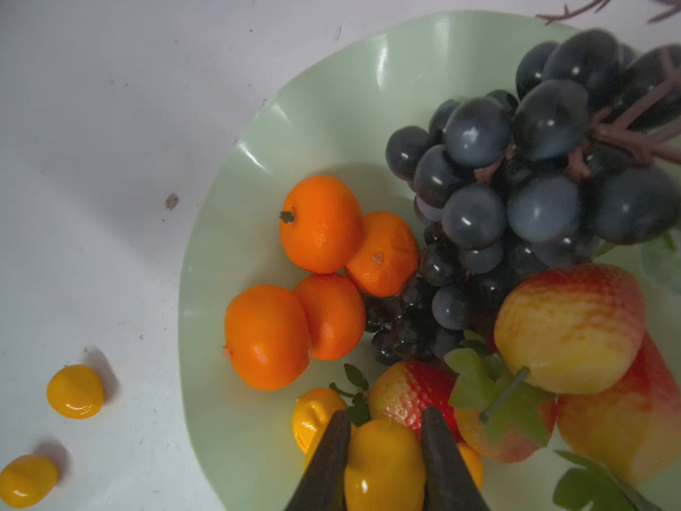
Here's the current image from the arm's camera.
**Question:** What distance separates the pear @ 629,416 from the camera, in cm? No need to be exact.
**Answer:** Estimated at 8 cm.

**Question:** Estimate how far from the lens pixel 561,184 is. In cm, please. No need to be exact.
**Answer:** Pixel 561,184 sits about 7 cm away.

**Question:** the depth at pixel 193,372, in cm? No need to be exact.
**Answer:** I'd say 13 cm.

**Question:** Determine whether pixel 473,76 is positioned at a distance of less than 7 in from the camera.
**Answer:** Yep.

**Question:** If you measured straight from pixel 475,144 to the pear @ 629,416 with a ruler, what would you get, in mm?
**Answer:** Around 88 mm, point to point.

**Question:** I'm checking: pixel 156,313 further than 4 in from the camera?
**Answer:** Yep.

